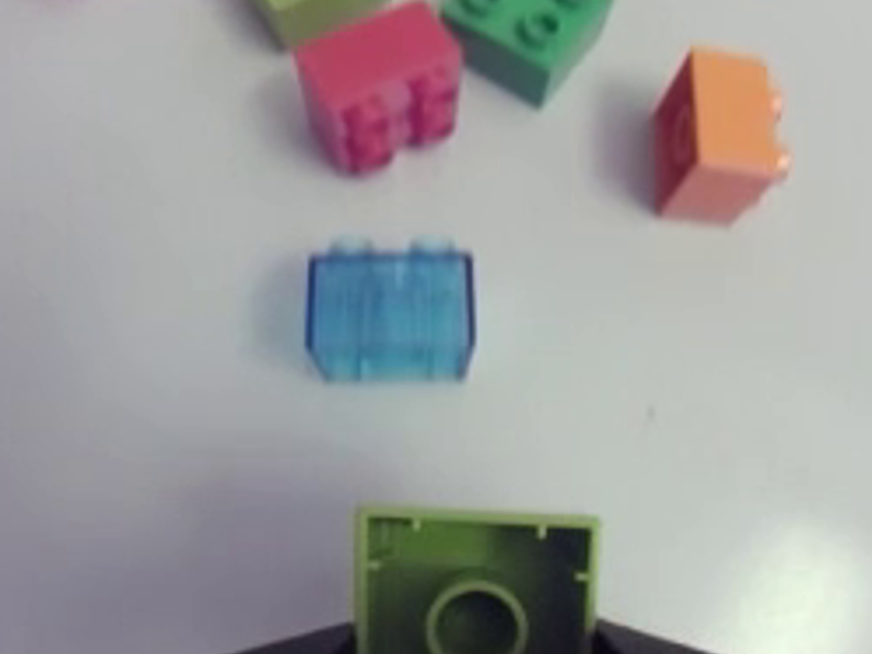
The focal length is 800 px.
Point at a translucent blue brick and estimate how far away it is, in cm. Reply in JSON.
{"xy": [393, 316], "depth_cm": 14.7}
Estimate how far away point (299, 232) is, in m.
0.178
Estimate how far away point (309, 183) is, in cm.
18.0
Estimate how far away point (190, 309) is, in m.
0.174
